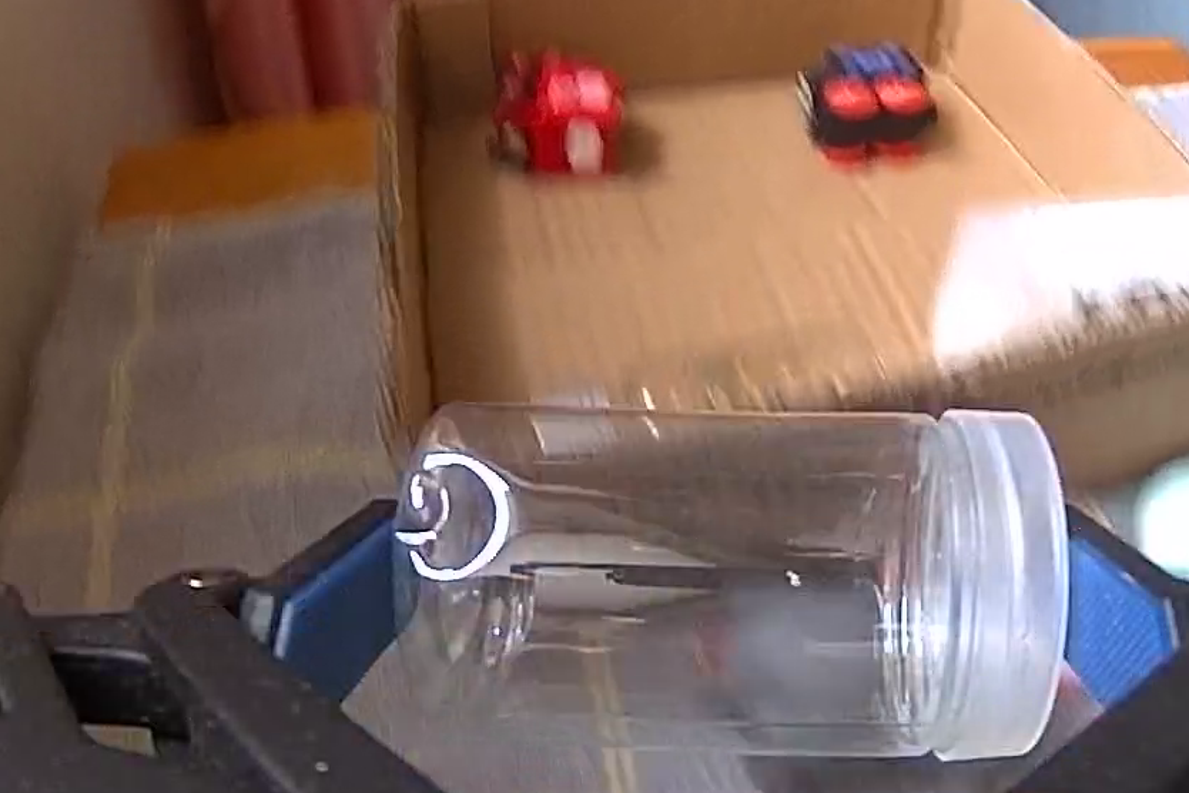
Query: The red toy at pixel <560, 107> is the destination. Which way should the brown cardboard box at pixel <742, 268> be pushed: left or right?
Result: Left
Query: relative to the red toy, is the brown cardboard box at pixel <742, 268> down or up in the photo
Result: Down
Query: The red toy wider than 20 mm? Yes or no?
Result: Yes
